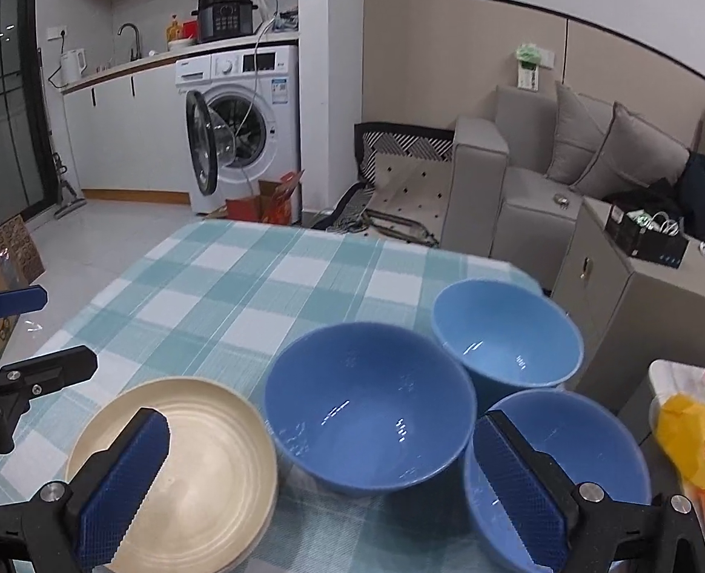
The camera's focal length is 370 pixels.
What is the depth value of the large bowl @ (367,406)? approximately 34.4 cm
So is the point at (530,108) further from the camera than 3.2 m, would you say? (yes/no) no
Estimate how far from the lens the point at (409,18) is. approximately 152.0 cm
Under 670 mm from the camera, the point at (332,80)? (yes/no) no
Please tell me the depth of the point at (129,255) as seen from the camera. approximately 152.0 cm
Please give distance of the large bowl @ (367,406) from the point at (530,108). approximately 172.0 cm
